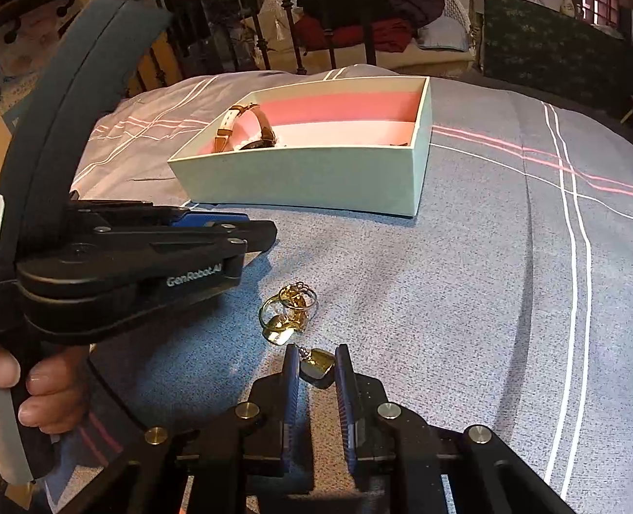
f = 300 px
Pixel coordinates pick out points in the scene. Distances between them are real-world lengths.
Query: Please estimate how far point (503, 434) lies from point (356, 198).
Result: 15.8 centimetres.
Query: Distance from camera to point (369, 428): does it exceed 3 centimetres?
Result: Yes.
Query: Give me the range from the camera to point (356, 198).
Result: 19.0 centimetres.
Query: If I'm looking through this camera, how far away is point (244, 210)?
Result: 22.4 centimetres.
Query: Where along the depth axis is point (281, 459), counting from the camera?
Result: 5.7 centimetres.
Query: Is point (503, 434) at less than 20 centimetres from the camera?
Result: Yes.
